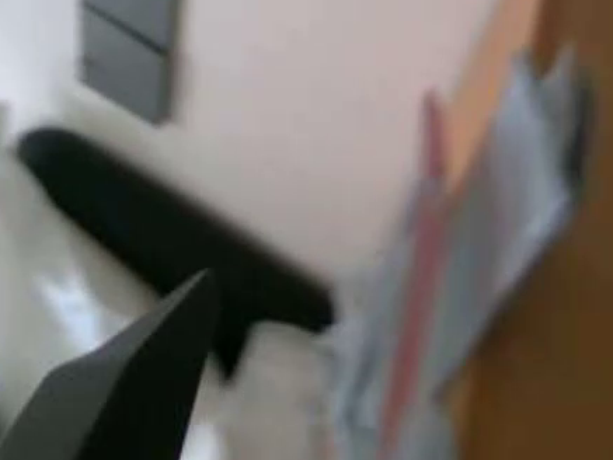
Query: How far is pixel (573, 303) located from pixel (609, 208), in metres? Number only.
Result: 0.046
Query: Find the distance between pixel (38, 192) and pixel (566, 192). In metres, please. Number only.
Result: 0.670
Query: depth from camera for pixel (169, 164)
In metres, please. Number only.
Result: 0.760
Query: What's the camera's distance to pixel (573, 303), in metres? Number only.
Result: 0.259
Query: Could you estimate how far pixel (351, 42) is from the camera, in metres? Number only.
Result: 0.548
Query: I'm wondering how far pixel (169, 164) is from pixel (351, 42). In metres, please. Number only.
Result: 0.282
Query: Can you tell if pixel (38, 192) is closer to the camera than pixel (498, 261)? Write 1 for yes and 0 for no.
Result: 0
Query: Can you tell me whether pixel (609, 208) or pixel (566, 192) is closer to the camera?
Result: pixel (566, 192)
